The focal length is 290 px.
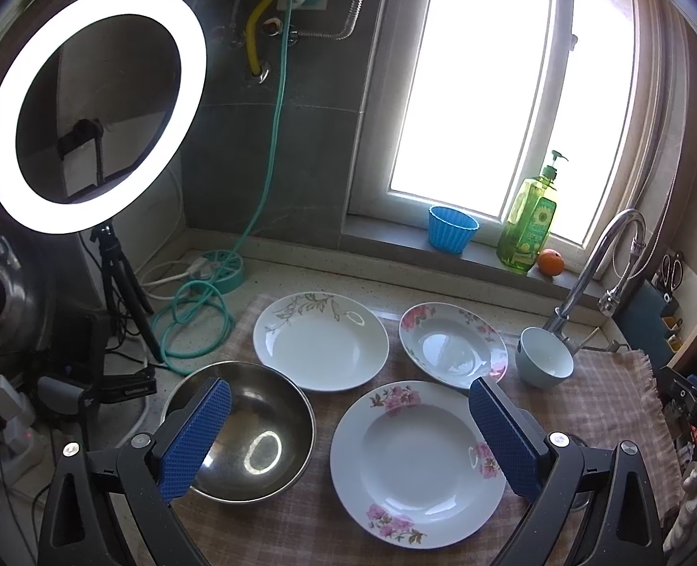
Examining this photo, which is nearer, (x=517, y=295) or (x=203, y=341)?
(x=203, y=341)

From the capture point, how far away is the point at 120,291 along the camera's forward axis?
0.29 meters

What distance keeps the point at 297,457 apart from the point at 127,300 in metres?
0.29

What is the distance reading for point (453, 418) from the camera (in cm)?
30.4

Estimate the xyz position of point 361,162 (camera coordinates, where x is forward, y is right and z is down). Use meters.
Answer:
(0.586, 0.029, -0.261)

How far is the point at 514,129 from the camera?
517 millimetres

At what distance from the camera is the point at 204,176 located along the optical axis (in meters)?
0.52

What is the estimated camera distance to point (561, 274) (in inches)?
24.28

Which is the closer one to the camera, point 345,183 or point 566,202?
point 345,183

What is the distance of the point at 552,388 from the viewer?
376mm

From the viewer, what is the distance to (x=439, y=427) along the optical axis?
30.5 cm

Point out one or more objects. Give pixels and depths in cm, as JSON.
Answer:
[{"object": "large steel bowl", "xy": [243, 434], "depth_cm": 24.3}, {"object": "flowered plate", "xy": [417, 462], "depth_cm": 26.7}]

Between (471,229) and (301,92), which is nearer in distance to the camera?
(301,92)

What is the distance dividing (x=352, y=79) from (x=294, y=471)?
533mm

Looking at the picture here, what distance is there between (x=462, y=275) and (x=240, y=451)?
52.7cm

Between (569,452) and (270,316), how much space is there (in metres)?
0.39

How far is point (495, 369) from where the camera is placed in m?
0.37

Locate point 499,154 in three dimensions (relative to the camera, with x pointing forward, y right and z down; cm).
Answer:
(56.1, 35.1, -30.2)
